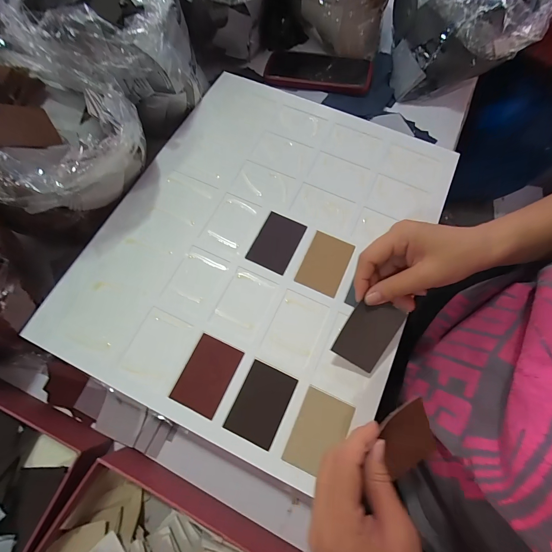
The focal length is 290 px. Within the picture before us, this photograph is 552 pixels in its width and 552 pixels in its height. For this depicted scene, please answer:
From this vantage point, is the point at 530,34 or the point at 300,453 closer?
the point at 300,453

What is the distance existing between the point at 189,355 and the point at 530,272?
1.198ft

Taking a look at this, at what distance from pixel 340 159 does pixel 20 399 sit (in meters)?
0.452

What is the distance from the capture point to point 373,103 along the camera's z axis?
465mm

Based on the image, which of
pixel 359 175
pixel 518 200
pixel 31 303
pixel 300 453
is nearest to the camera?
pixel 300 453

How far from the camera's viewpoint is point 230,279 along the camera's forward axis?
0.321 meters

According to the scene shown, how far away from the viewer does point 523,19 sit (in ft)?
1.303

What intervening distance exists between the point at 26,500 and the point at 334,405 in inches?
12.31

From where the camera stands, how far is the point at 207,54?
1.520ft

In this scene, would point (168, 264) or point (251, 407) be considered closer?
point (251, 407)

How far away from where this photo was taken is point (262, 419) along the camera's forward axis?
0.276m

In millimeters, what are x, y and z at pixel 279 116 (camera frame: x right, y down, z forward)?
(5, -223, 406)

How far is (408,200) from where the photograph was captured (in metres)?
0.354

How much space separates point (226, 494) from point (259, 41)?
0.665 metres

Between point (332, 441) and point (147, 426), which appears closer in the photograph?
point (332, 441)

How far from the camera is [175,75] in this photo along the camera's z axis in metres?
0.364

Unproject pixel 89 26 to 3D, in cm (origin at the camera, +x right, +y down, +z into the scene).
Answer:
(-19.0, -25.4, 29.5)

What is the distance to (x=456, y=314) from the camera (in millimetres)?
325

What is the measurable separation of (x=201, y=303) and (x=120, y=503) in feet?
0.676

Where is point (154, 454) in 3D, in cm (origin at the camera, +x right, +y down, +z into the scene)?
(-12.7, 18.8, 30.4)

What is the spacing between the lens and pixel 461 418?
26.1cm

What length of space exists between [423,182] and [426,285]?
173 millimetres

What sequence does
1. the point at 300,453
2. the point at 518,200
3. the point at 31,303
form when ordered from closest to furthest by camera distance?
the point at 300,453 → the point at 31,303 → the point at 518,200
